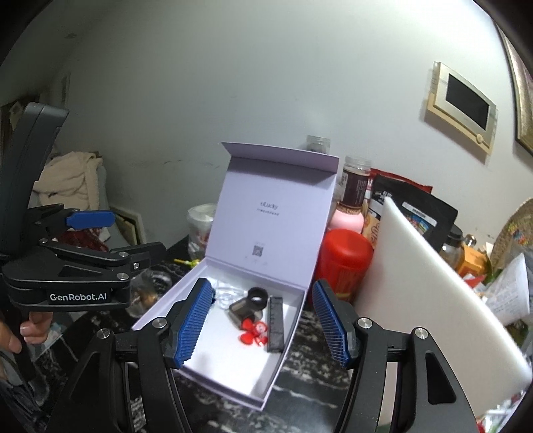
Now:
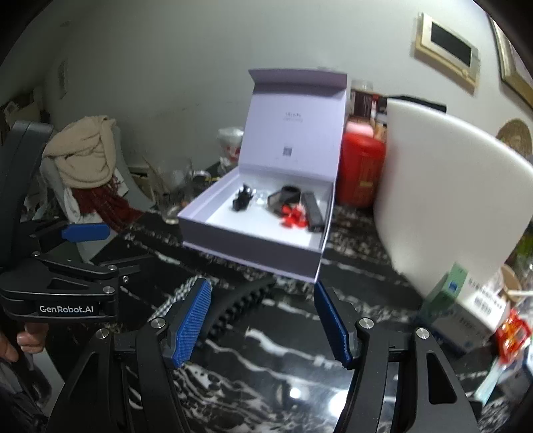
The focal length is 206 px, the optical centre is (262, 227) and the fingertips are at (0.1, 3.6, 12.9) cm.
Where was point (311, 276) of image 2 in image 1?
[257, 406]
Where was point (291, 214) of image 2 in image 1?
[251, 332]
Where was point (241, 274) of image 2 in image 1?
[191, 392]
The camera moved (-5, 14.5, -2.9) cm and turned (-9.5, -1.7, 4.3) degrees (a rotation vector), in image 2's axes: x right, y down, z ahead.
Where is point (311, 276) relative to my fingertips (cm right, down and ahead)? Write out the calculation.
Same point in image 1: (257, 406)
Lens distortion: too large to triangulate
Estimated depth ~ 27.2 cm
Right of the camera ~ 6.7 cm
Down from the camera ~ 6.8 cm
Offset = (right, down, depth) - fingertips = (6.7, 6.8, 27.2) - (0.1, 3.6, 12.9) = (6.6, 3.2, 14.3) cm
Would closing now pinch that exact spot? no
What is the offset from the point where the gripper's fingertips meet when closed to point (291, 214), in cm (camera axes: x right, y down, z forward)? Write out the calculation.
Same point in image 1: (251, 332)
Lens distortion: too large to triangulate
Estimated depth ~ 37.2 cm
Right of the camera = (x - centre x) * depth / focal length = (291 - 262) * 37.2 / 206 = 5.2 cm
Down from the camera = (y - centre y) * depth / focal length = (214 - 227) * 37.2 / 206 = -2.3 cm
Offset = (right, down, depth) - fingertips = (5.2, -2.3, 37.2) - (0.1, 3.6, 12.9) = (5.1, -5.9, 24.3) cm
Would closing now pinch that exact spot? no
